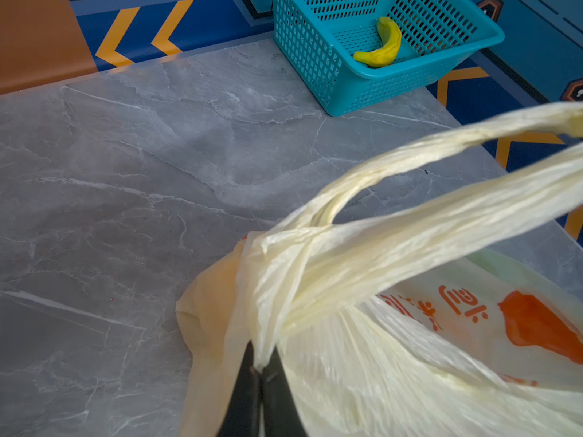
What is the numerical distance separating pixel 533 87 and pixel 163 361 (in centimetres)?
68.7

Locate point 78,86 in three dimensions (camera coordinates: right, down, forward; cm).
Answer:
(-29.1, -16.9, 29.9)

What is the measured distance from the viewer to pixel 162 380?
8.50 inches

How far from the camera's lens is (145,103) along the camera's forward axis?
0.320m

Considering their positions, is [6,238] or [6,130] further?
[6,130]

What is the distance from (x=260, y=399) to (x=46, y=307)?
26.4cm

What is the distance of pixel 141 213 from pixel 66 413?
0.177 meters

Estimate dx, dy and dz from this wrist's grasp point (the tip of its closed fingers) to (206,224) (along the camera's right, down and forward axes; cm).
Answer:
(-9.1, -4.3, 18.8)

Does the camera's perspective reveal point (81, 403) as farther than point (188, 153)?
No

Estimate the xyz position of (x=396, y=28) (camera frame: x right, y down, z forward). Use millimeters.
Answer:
(206, -353, 511)

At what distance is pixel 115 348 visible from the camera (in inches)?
8.37

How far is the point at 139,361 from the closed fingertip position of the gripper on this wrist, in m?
0.193

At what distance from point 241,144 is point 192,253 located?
0.160 meters

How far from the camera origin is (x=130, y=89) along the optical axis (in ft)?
1.052

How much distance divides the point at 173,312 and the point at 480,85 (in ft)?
2.166

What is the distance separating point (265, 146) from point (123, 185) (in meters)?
0.191

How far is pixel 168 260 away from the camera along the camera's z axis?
0.836 feet

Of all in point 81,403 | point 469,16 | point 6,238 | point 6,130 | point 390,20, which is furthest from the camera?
point 390,20

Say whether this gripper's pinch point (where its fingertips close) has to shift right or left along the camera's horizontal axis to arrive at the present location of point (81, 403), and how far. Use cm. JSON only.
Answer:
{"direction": "left", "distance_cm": 16.8}

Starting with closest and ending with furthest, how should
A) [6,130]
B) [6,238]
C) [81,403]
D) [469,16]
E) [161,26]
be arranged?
[81,403] < [6,238] < [6,130] < [161,26] < [469,16]

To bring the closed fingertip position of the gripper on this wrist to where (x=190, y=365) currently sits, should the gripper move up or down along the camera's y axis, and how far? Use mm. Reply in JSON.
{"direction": "down", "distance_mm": 82}

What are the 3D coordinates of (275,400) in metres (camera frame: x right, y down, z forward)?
(-0.005, 0.046, 0.067)

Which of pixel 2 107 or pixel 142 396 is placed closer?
pixel 142 396

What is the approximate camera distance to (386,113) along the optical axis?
458 millimetres

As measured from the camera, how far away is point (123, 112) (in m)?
0.304

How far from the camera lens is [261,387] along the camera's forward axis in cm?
7.1

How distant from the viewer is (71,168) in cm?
25.8
